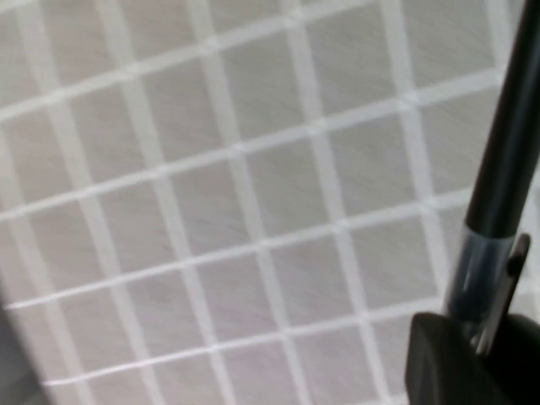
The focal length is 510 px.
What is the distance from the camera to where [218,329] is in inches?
9.79

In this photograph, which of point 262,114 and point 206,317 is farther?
point 206,317

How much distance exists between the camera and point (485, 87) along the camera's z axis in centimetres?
20.1

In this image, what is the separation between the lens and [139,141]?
9.04 inches

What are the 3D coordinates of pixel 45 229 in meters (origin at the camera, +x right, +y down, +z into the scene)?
(-0.107, 0.008, 0.249)

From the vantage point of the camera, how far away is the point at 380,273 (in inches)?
9.00

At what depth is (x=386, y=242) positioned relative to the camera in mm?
224

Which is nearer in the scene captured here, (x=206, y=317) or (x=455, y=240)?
(x=455, y=240)

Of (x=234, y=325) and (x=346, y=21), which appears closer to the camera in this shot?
(x=346, y=21)

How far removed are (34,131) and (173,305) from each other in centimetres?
10.4

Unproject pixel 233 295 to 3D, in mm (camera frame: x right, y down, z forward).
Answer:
(-17, 39, 243)

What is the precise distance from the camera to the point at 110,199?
0.239 metres

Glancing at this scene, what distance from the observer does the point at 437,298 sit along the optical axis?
228 millimetres

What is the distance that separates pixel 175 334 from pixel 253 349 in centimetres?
4.0

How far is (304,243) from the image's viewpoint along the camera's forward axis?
230 millimetres

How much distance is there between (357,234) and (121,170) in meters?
0.111

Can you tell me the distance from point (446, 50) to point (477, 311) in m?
0.112

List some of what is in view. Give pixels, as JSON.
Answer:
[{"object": "clip", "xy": [514, 267]}]
